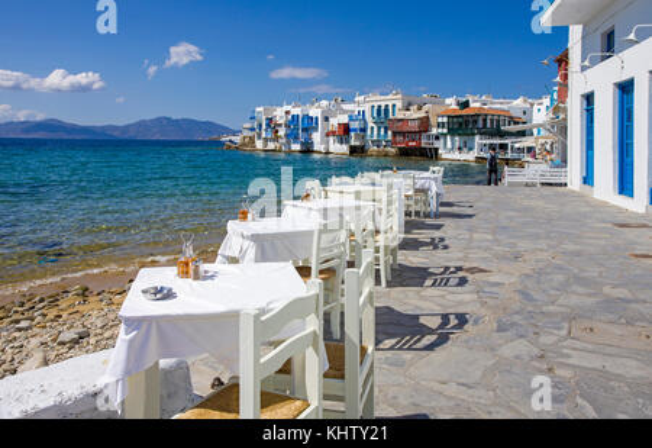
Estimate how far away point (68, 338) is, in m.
5.785
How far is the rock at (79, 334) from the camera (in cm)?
595.3
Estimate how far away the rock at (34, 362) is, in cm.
514.5
